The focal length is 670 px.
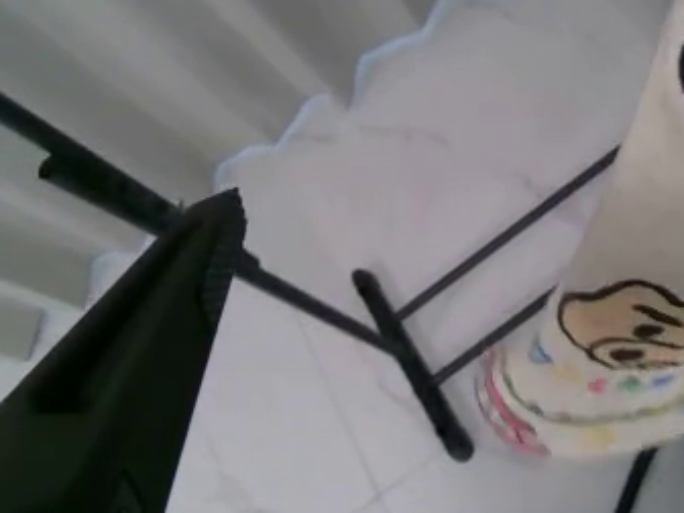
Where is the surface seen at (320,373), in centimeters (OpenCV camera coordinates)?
(-3.6, 21.9, 128.4)

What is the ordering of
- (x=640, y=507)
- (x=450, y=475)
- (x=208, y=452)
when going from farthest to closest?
(x=208, y=452)
(x=450, y=475)
(x=640, y=507)

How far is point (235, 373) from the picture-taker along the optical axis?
137.7cm

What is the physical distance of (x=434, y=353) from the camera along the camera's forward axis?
118.3 centimetres

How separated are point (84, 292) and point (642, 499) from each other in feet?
4.184

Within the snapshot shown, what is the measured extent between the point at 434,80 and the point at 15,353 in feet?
3.686

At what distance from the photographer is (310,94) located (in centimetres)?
150.9

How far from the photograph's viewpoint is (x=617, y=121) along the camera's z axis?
3.822 feet

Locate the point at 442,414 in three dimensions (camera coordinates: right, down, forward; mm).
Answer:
(169, 262, 1107)

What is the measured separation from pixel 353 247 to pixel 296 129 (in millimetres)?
354

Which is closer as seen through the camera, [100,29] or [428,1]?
[100,29]

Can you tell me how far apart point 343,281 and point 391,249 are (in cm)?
11.8

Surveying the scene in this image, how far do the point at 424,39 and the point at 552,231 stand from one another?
1.873 feet

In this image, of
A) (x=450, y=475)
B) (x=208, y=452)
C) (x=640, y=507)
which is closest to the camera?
(x=640, y=507)

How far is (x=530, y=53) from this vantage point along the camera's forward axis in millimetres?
1316

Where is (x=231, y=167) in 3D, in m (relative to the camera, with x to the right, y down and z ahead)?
(-0.251, -0.207, 1.591)

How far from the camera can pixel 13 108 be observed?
1.893ft

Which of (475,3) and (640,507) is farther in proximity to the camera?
(475,3)

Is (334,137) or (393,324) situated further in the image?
(334,137)

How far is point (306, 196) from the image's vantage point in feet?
4.801

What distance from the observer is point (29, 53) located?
120.0 centimetres

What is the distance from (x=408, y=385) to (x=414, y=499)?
189 millimetres

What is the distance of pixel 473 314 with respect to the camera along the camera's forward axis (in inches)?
46.13
